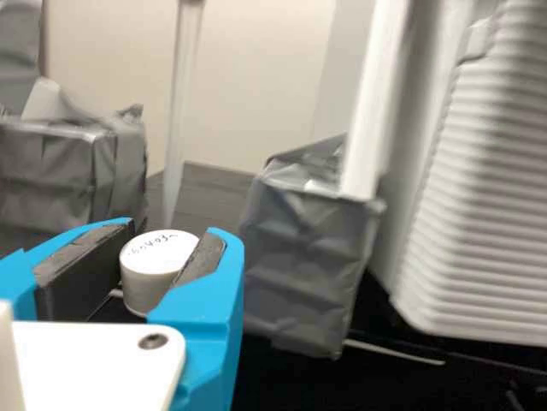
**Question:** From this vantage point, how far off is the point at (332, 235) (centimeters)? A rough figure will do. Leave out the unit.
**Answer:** 24

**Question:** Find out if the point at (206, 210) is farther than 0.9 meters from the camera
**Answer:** no

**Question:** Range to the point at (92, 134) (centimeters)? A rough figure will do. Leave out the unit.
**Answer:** 28

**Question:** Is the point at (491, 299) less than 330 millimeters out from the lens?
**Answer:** yes

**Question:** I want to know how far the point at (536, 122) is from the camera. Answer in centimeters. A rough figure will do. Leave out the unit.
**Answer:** 20

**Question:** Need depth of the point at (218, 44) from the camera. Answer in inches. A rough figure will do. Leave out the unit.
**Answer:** 28

